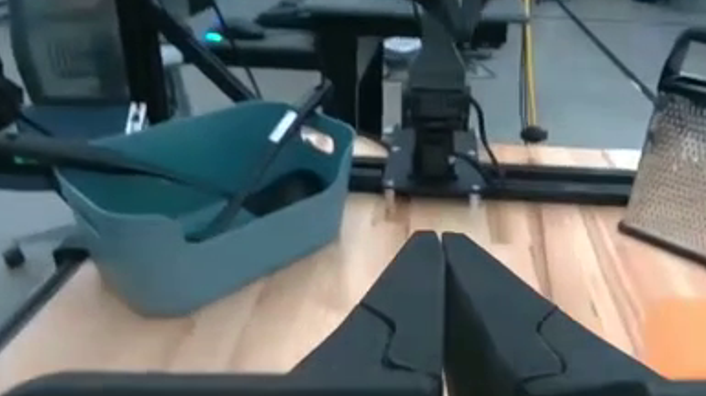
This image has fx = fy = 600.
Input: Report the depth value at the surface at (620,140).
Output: 3098 millimeters
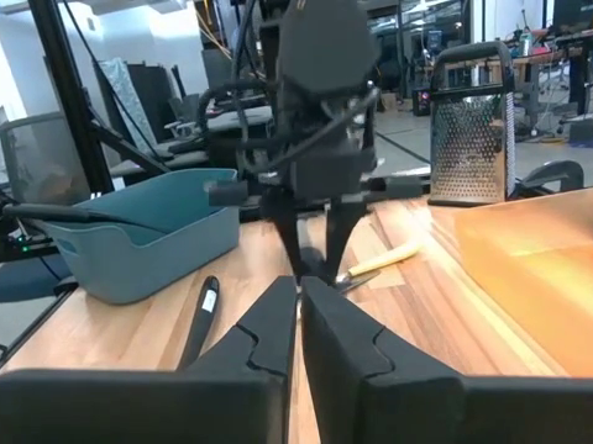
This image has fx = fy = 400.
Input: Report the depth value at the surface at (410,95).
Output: 6124 millimeters
